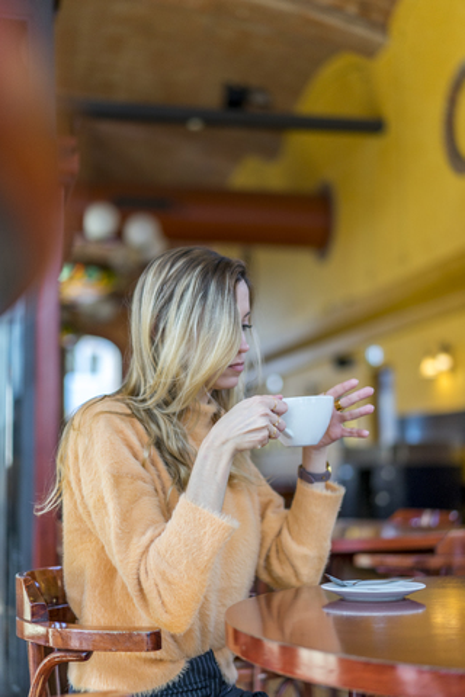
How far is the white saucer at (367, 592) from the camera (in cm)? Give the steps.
Endpoints: (322, 588), (425, 588)
Real size ≈ 15.2 cm
Size in pixels = 425 − 322 = 103 px
Focal length ≈ 820 px
Distance = focal length × real size / size in pixels = 820 × 15.2 / 103 = 121.0 cm
